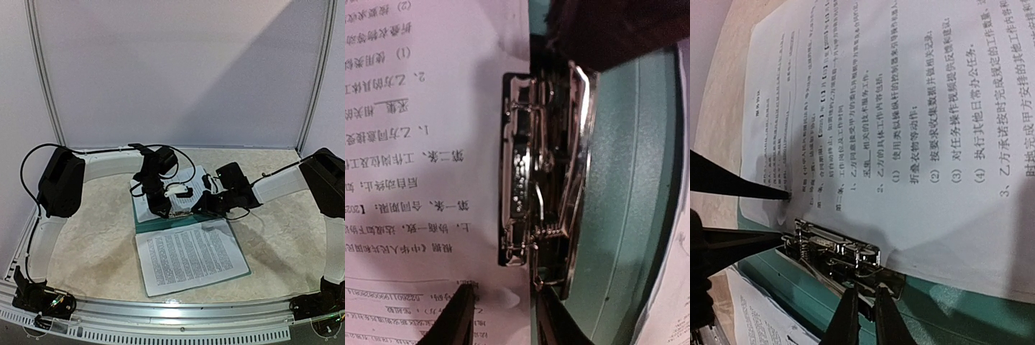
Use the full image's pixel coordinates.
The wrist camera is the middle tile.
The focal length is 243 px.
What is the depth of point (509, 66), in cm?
7.6
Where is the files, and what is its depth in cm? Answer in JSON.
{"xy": [384, 144], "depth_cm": 7.9}
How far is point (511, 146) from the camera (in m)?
0.080
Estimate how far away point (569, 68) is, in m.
0.076
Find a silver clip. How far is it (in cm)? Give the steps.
Position in the image: (542, 187)
Edges: (499, 165), (588, 169)
Size in pixels = sqrt((588 - 499)**2 + (169 - 165)**2) = 89 px
True size ~ 3.2 cm
Distance = focal length * true size / size in pixels = 243 * 3.2 / 89 = 8.7 cm
